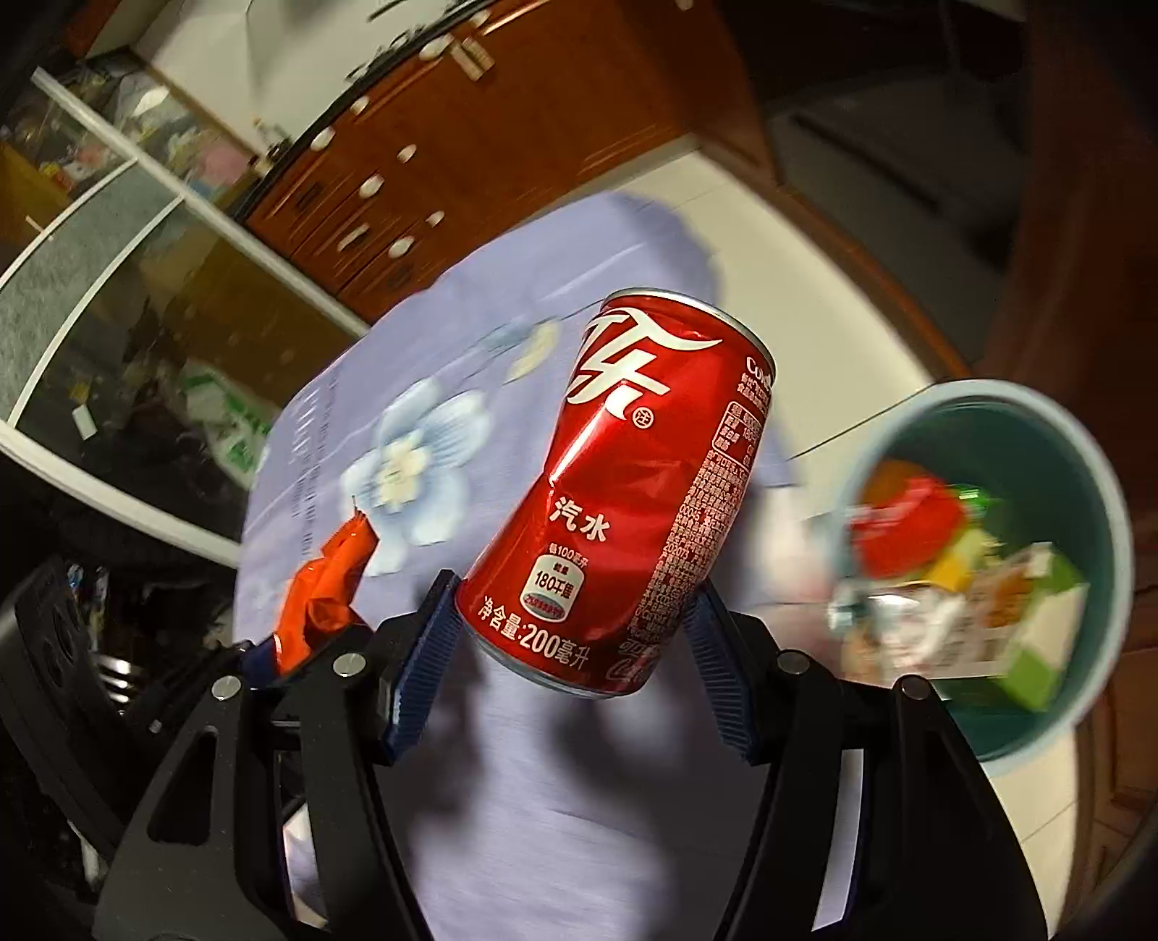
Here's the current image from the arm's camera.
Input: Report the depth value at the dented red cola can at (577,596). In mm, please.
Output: 88
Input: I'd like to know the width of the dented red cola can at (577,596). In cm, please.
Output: 4.5
